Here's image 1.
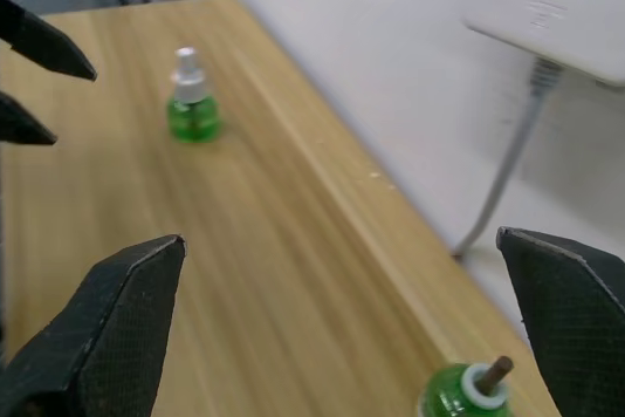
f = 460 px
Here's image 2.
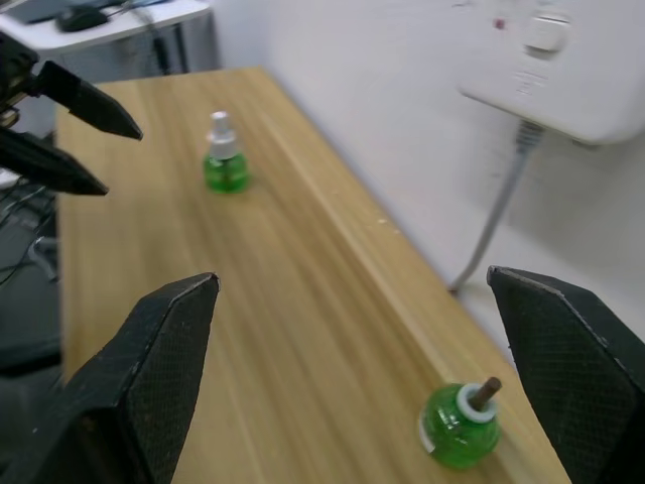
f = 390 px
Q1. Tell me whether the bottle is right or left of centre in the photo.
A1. left

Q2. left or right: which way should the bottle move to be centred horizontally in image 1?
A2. right

